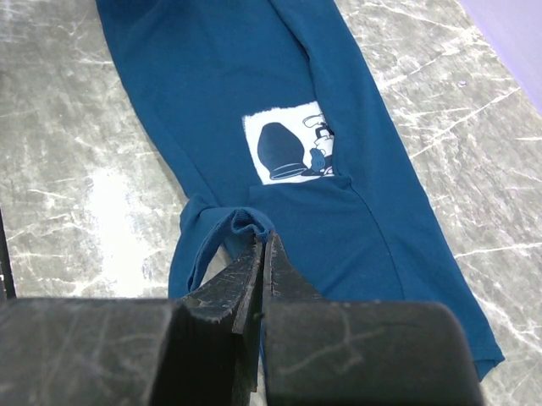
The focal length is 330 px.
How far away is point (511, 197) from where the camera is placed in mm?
433

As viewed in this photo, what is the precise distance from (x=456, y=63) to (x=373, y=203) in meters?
0.280

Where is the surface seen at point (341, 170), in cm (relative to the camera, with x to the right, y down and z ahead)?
(7.9, -3.8, 40.8)

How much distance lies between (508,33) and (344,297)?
0.485 meters

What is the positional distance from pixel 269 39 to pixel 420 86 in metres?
0.225

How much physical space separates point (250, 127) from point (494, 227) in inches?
13.07

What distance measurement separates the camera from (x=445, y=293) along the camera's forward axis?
1.215 feet

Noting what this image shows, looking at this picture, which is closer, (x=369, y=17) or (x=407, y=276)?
(x=407, y=276)

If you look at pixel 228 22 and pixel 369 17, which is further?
pixel 369 17

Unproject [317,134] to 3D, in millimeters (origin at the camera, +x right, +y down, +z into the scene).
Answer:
(51, -86, 427)

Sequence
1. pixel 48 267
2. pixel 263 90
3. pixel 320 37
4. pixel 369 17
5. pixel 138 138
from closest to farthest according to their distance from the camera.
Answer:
pixel 48 267, pixel 138 138, pixel 263 90, pixel 320 37, pixel 369 17

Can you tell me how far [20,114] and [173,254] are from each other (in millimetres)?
254

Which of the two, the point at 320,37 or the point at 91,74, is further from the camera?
the point at 320,37

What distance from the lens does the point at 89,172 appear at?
38.0 centimetres

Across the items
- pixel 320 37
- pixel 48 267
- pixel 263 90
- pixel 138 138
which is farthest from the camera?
pixel 320 37

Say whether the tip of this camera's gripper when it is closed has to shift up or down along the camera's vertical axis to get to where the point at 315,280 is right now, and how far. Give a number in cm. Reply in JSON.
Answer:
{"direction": "down", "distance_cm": 6.7}

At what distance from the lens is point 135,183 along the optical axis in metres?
0.381

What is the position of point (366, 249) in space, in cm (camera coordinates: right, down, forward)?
(10.2, 5.4, 38.0)

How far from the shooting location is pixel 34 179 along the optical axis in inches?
14.55

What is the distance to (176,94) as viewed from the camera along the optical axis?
1.387 ft

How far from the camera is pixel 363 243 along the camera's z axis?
38.2 cm

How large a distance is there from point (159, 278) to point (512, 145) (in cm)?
49.3

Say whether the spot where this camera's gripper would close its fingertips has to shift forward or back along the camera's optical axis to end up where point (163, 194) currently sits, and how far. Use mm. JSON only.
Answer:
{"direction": "forward", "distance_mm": 231}

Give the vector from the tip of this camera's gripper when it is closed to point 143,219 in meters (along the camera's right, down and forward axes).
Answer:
(-0.143, 0.002, 0.220)

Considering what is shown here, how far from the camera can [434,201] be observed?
16.44 inches

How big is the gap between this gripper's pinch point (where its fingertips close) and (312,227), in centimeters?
23.7

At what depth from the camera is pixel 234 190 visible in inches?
15.27
